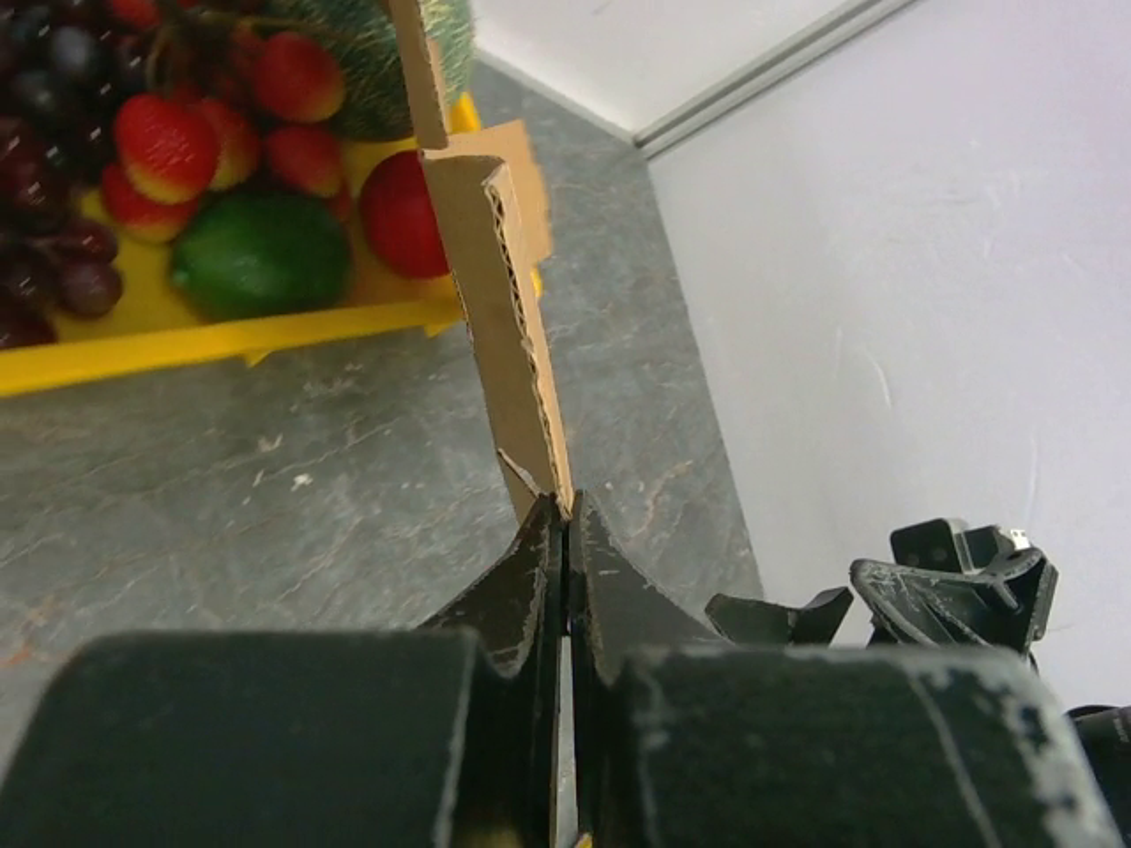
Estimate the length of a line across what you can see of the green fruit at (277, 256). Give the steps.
True span ~ 7.7 cm
Endpoints: (172, 256), (349, 256)
Span in the image = 349 - 172 = 177 px
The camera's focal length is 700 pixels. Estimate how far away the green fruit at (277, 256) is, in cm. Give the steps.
Depth = focal length * true span / span in the image = 700 * 7.7 / 177 = 30.5 cm
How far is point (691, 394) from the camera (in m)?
0.722
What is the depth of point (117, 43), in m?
0.266
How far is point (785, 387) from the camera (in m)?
0.757
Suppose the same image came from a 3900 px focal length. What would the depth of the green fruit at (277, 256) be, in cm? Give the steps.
Depth = focal length * true span / span in the image = 3900 * 7.7 / 177 = 169.7 cm
